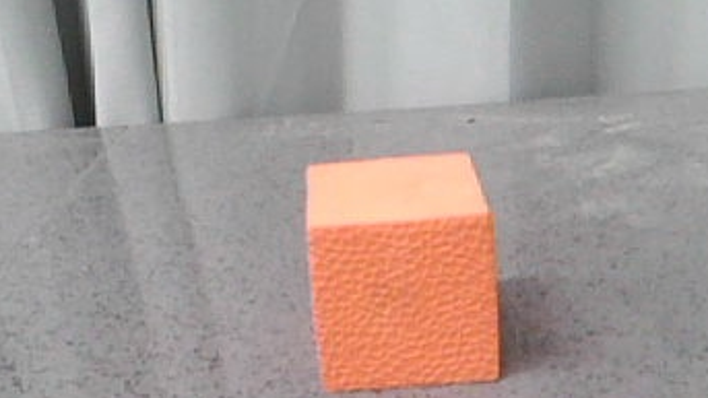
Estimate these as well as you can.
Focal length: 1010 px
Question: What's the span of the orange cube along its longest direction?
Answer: Looks like 82 millimetres.

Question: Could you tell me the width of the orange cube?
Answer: 58 millimetres or so.

